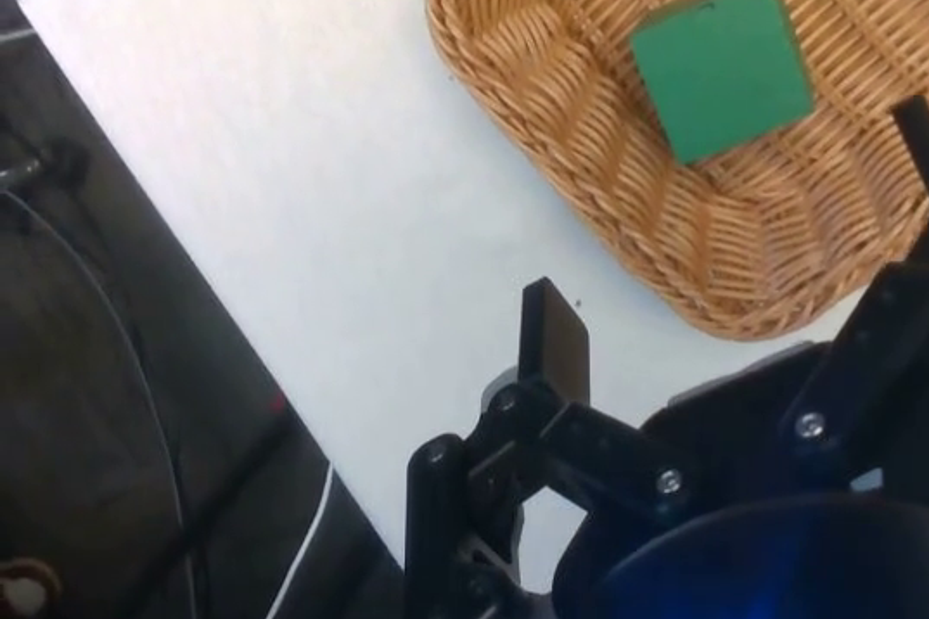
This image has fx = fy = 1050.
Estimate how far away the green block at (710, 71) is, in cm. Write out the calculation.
Real span: about 5.2 cm
Opposite edges: (649, 98), (791, 36)
Span in the image = sqrt((791 - 649)^2 + (98 - 36)^2) = 155 px
Depth = focal length * real span / span in the image = 1050 * 5.2 / 155 = 35.2 cm
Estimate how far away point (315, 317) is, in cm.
51.9
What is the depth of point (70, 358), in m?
1.550
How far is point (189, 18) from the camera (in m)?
0.461
